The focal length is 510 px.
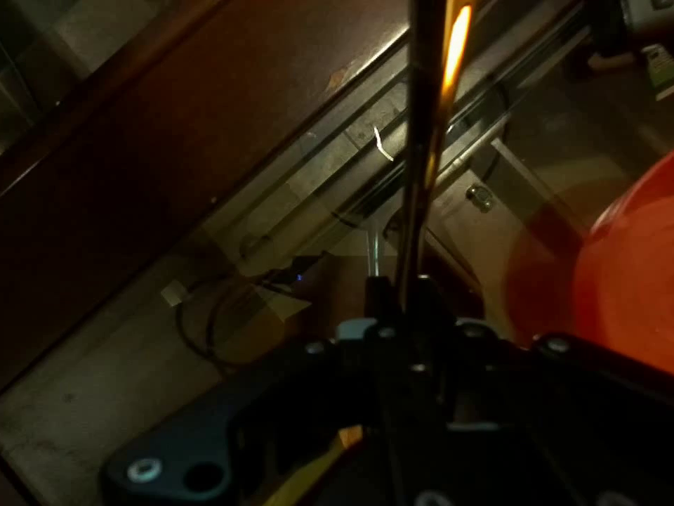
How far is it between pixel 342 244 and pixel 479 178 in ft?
0.295

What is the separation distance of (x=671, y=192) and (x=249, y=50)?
7.42 inches

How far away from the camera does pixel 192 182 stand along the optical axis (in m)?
0.224

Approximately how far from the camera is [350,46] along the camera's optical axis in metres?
0.226

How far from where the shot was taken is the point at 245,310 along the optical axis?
1.010ft

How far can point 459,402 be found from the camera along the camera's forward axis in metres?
0.131

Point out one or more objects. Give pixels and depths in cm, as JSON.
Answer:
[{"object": "metal spoon", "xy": [429, 133], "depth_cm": 12.3}]

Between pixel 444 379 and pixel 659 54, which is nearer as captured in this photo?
pixel 444 379

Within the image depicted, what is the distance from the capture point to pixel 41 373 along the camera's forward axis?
8.79 inches

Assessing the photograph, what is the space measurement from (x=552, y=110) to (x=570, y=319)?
0.122 meters

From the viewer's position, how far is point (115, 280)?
0.223 meters

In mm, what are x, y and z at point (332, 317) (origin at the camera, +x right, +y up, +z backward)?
(-3, -39, -312)

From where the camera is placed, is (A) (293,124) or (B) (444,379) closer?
(B) (444,379)

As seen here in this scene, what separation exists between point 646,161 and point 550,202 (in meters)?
0.060

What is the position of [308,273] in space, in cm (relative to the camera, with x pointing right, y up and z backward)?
(-1.7, -1.2, -30.9)

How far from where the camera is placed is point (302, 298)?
12.21 inches

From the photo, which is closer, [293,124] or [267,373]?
[267,373]

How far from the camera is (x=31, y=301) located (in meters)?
0.222
